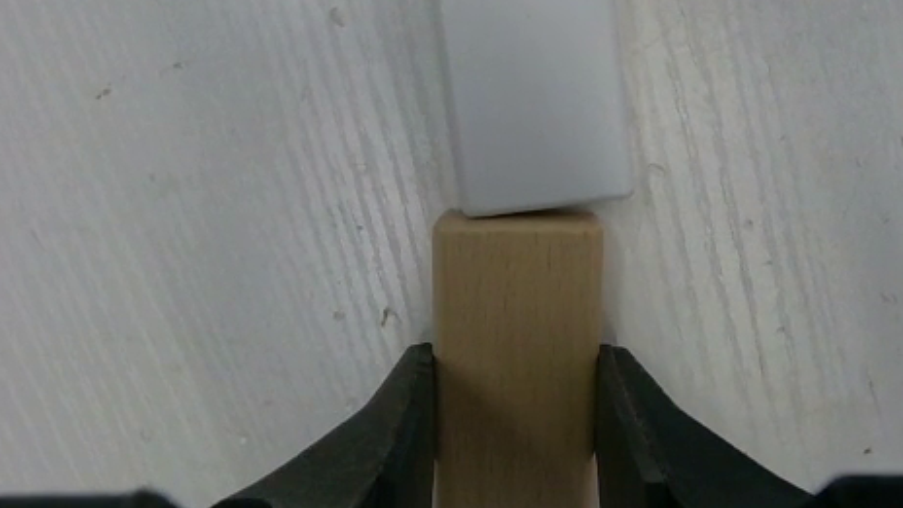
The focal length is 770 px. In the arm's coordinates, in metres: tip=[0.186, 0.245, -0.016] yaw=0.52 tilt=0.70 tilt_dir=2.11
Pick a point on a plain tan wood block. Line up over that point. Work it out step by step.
Plain tan wood block: pixel (516, 337)
Where the gripper would land: (524, 343)
Gap right in the image ≈ -0.001 m
Gap up in the image ≈ 0.006 m
Image right, in the arm's axes = (cos(yaw), sin(yaw)) = (cos(0.52), sin(0.52)) = (0.868, 0.497)
Image up, in the arm's axes = (-sin(yaw), cos(yaw)) = (-0.497, 0.868)
Move = gap right * image right + gap up * image up = -0.001 * (0.868, 0.497) + 0.006 * (-0.497, 0.868) = (-0.004, 0.005) m
Goal = tip + move = (0.186, 0.245) + (-0.004, 0.005) = (0.182, 0.250) m
Distance to move = sqrt((-0.004)^2 + 0.005^2) = 0.006 m
Lined up before the move (within 0.02 m)? 0.006 < 0.02, so yes
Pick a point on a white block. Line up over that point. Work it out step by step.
White block: pixel (526, 22)
Where the gripper would land: (524, 343)
Gap right in the image ≈ 0.002 m
Gap up in the image ≈ 0.059 m
Image right, in the arm's axes = (cos(yaw), sin(yaw)) = (cos(0.52), sin(0.52)) = (0.868, 0.497)
Image up, in the arm's axes = (-sin(yaw), cos(yaw)) = (-0.497, 0.868)
Move = gap right * image right + gap up * image up = 0.002 * (0.868, 0.497) + 0.059 * (-0.497, 0.868) = (-0.028, 0.052) m
Goal = tip + move = (0.186, 0.245) + (-0.028, 0.052) = (0.158, 0.297) m
Distance to move = sqrt((-0.028)^2 + 0.052^2) = 0.059 m
Lined up before the move (within 0.02 m)? 0.059 >= 0.02, so no
